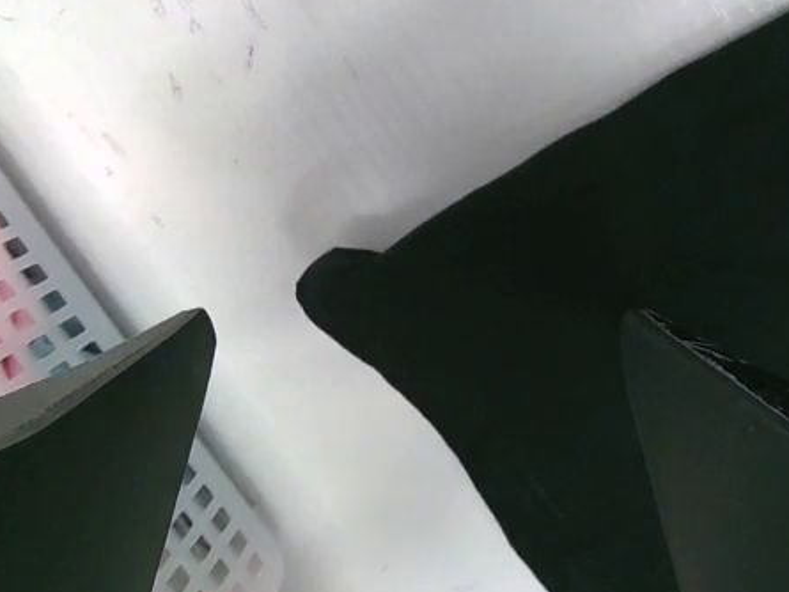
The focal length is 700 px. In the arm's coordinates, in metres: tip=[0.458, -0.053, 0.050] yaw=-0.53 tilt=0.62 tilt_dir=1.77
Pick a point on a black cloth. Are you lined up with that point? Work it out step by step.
Black cloth: pixel (781, 199)
Going straight down, the gripper lands at: (472, 260)
Gap right in the picture ≈ 0.066 m
Gap up in the picture ≈ 0.027 m
Picture right, in the arm's axes = (cos(yaw), sin(yaw)) = (cos(-0.53), sin(-0.53)) = (0.863, -0.506)
Picture up, in the arm's axes = (-sin(yaw), cos(yaw)) = (0.506, 0.863)
Move = gap right · picture right + gap up · picture up = 0.066 · (0.863, -0.506) + 0.027 · (0.506, 0.863) = (0.071, -0.010) m
Goal = tip + move = (0.458, -0.053) + (0.071, -0.010) = (0.529, -0.063) m
Length of the move = √(0.071² + (-0.010)²) = 0.072 m
Lined up (within 0.02 m)? 0.072 ≥ 0.02, so no
